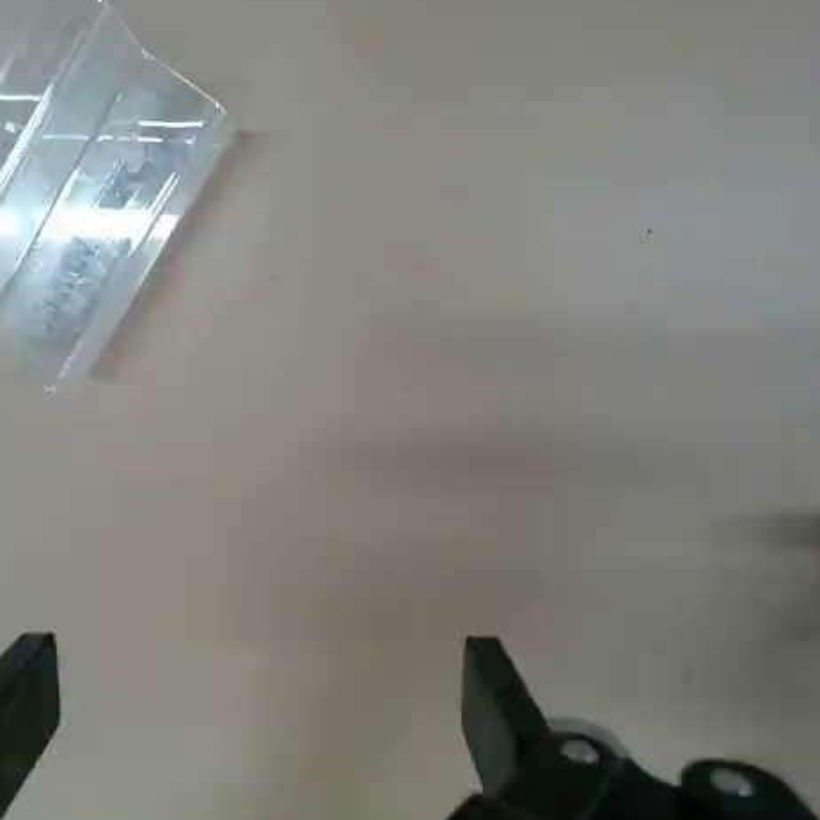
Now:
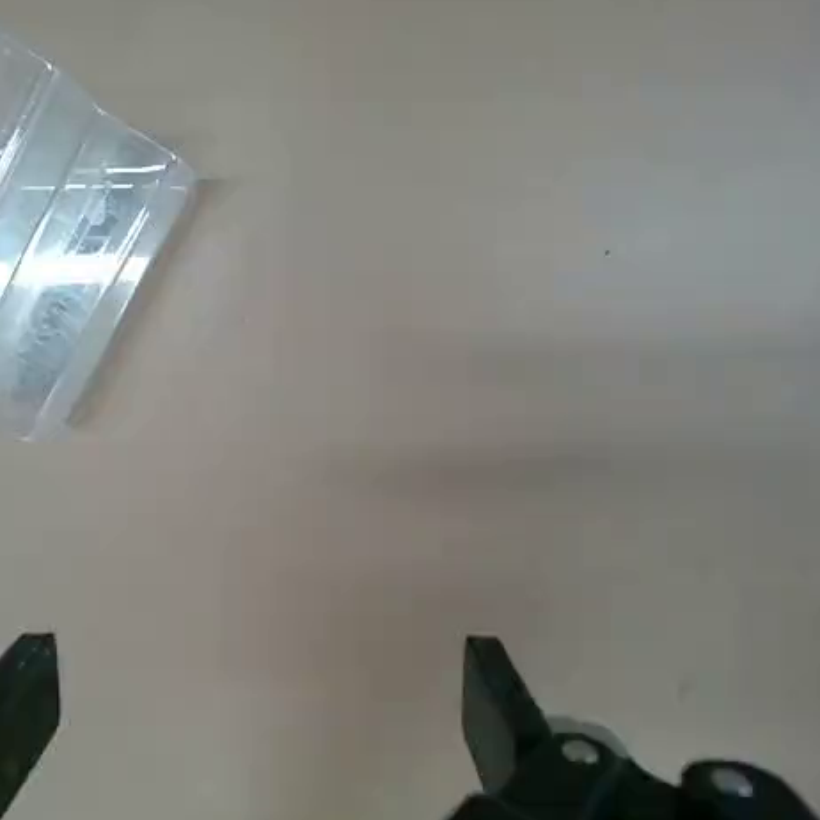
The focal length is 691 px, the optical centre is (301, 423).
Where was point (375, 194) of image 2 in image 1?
[411, 156]
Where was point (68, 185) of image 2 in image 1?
[102, 136]
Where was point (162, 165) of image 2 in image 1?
[201, 120]
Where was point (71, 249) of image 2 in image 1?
[103, 199]
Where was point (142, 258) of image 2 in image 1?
[173, 215]
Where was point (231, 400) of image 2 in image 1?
[257, 359]
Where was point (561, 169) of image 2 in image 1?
[601, 139]
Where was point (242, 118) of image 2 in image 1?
[281, 72]
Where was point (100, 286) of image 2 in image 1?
[130, 241]
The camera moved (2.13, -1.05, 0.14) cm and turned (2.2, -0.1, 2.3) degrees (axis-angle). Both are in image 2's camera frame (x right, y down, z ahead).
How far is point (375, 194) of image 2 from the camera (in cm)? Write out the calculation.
Match in image 1: (411, 156)
Lens distortion: small
Without the rotation = (411, 156) rotated by (-2.2, 0.1, -2.3) degrees = (401, 182)
Shift in x = 401 - 375 = 26 px
Pixels from centre = 401 - 301 = 100 px
Depth = (focal length * move right - pixels from centre * move ahead) / shift = (691 * 2.13 - 100 * 0.14) / 26 = (1471.83 - 14) / 26 = 1457.83 / 26 = 56.1 cm
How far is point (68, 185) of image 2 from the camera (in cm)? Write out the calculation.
Match in image 1: (102, 136)
Lens distortion: small
Without the rotation = (102, 136) rotated by (-2.2, 0.1, -2.3) degrees = (96, 175)
Shift in x = 96 - 68 = 28 px
Pixels from centre = 96 - 301 = -205 px
Depth = (focal length * move right - pixels from centre * move ahead) / shift = (691 * 2.13 - (-205) * 0.14) / 28 = (1471.83 - (-28.7)) / 28 = 1500.53 / 28 = 53.6 cm
